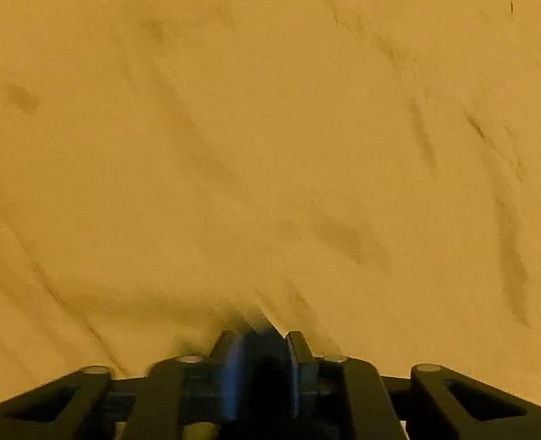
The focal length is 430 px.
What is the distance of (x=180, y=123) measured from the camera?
24.5 cm

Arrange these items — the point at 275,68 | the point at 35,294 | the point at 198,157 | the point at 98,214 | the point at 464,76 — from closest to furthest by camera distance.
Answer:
the point at 35,294 → the point at 98,214 → the point at 198,157 → the point at 275,68 → the point at 464,76

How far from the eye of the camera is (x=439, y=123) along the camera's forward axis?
1.024 feet

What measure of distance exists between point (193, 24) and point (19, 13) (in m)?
0.14

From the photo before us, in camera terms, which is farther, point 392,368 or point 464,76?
point 464,76

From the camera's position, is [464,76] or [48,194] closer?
[48,194]

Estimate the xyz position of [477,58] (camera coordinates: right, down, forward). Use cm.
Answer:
(22.5, -17.7, 40.1)

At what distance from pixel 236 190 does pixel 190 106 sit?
0.07 m

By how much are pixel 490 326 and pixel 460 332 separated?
0.98 inches

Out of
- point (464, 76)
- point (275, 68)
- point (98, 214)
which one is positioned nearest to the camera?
point (98, 214)

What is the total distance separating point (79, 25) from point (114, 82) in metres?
0.06

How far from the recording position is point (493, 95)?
37.2 centimetres

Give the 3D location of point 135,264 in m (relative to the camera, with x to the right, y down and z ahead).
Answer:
(-0.063, 0.021, 0.192)

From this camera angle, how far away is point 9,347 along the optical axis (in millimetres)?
158

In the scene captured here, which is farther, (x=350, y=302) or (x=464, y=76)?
(x=464, y=76)

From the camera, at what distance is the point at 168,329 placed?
0.595 feet

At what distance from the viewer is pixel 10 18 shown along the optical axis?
9.51 inches

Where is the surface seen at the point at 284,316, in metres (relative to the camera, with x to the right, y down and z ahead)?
(0.007, 0.045, 0.197)

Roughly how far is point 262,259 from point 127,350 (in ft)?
0.26

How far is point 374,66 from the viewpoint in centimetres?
33.1

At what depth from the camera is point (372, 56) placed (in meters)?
0.34

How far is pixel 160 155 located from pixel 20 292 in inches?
4.18

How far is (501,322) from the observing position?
0.23m
